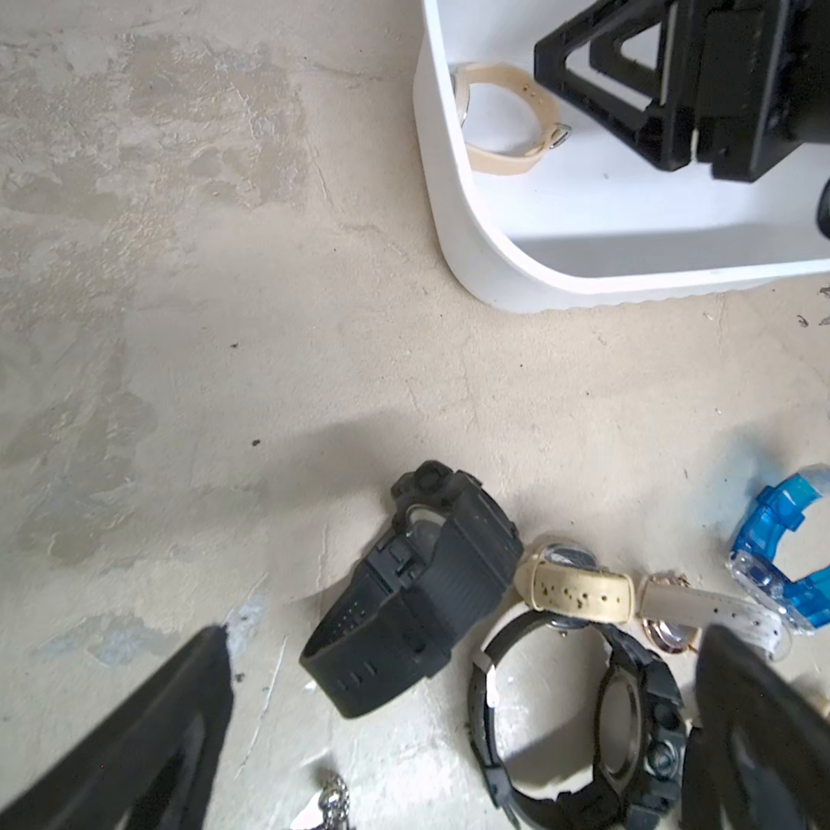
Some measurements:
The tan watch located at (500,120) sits 9.8 inches from the gripper's fingertips.
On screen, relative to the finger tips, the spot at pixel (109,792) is lower.
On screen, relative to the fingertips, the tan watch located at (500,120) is higher.
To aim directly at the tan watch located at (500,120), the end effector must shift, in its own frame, up.
